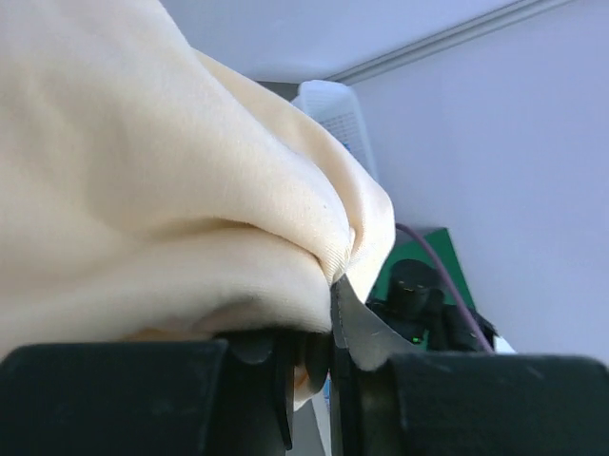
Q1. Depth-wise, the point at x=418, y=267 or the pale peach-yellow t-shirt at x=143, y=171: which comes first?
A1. The closer one is the pale peach-yellow t-shirt at x=143, y=171.

